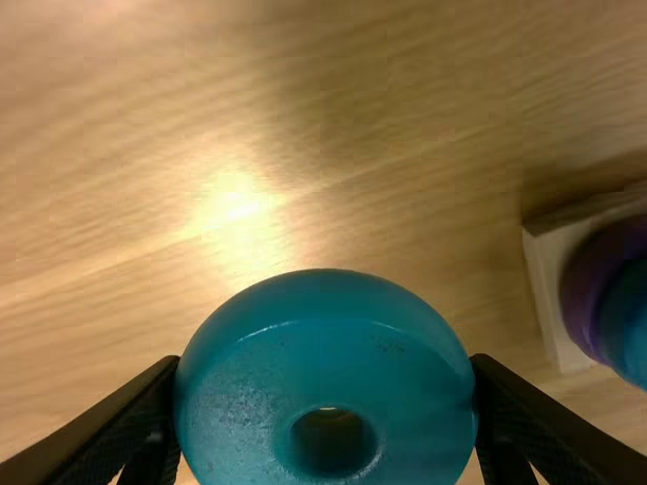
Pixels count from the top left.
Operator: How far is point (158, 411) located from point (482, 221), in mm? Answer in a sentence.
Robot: The actual distance between point (158, 411) and point (482, 221) is close to 168 millimeters.
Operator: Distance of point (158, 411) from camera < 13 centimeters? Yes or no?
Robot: Yes
